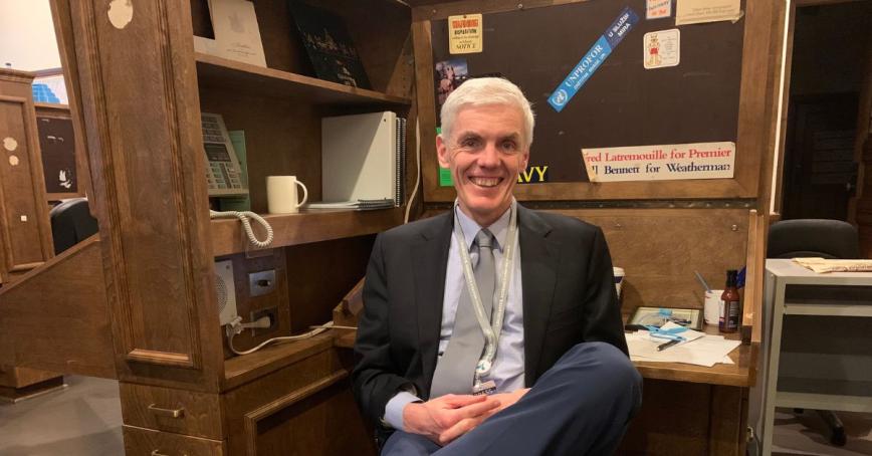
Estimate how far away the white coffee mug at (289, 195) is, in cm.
162.8
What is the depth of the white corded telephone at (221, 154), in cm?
150.9
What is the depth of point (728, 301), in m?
1.59
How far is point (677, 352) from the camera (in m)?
1.42
